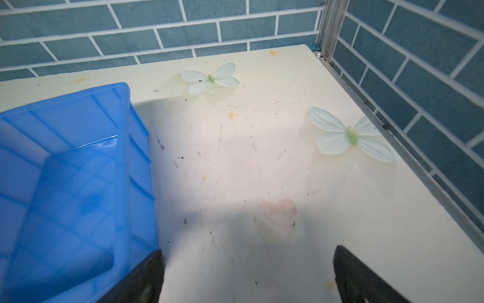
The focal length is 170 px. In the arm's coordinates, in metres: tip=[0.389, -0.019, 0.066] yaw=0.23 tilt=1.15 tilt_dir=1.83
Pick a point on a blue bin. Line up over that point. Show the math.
Blue bin: at (78, 227)
Spot straight below the gripper: (247, 271)
Offset right in the image ≈ -0.160 m
Offset up in the image ≈ 0.033 m
Image right, in the arm's axes = (cos(yaw), sin(yaw)) = (cos(0.23), sin(0.23)) = (0.974, 0.228)
Image up, in the arm's axes = (-sin(yaw), cos(yaw)) = (-0.228, 0.974)
Move = offset right * image right + offset up * image up = -0.160 * (0.974, 0.228) + 0.033 * (-0.228, 0.974) = (-0.163, -0.004) m
Goal = tip + move = (0.389, -0.019) + (-0.163, -0.004) = (0.226, -0.023) m
Distance to move = sqrt((-0.163)^2 + (-0.004)^2) = 0.163 m
Lined up before moving (within 0.02 m)? 0.163 >= 0.02, so no
